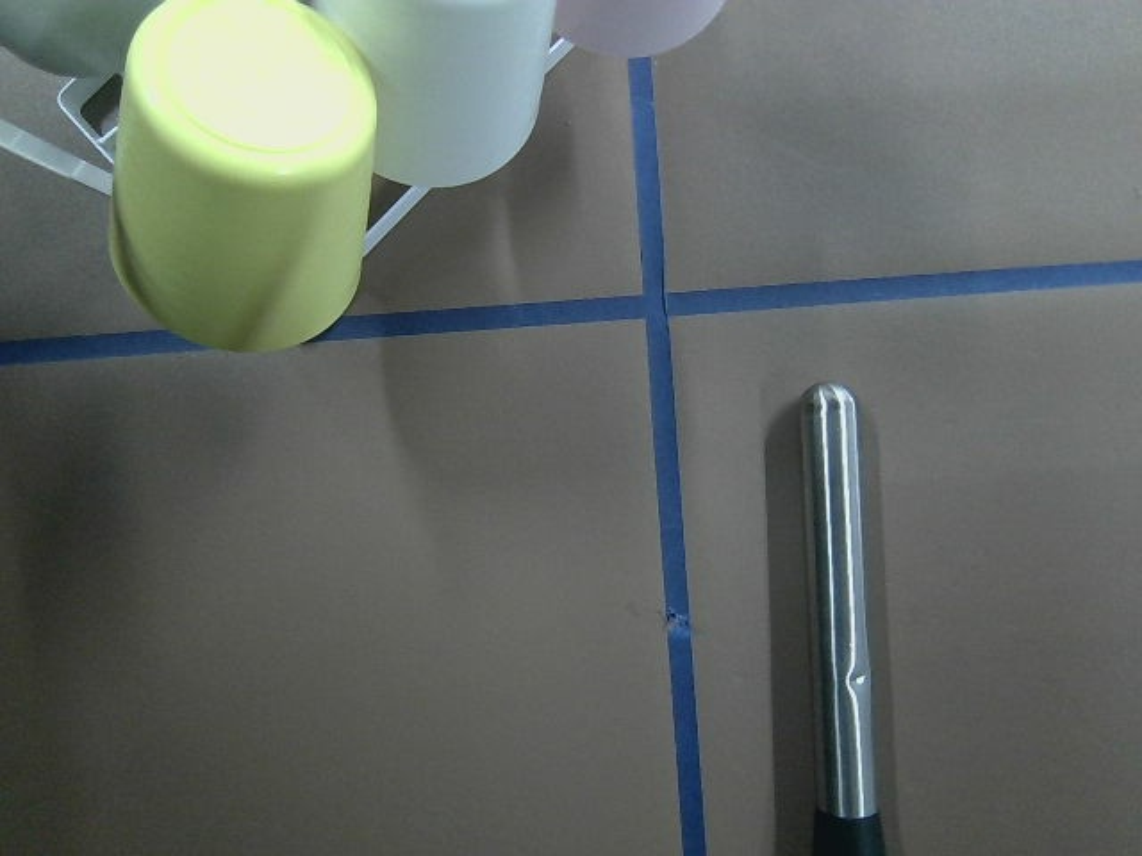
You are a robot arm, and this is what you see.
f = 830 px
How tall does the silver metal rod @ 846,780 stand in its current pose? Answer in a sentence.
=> In this pose, the height of the silver metal rod @ 846,780 is 1.8 cm.
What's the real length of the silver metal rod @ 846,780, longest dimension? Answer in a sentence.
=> The estimate for the length of the silver metal rod @ 846,780 is 17.4 cm.
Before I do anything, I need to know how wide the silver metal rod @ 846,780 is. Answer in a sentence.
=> The silver metal rod @ 846,780 measures 2.1 cm across.
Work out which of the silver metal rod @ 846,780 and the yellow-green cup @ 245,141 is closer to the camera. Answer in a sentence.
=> When the silver metal rod @ 846,780 and the yellow-green cup @ 245,141 are compared by distance to the camera, the closer is the yellow-green cup.
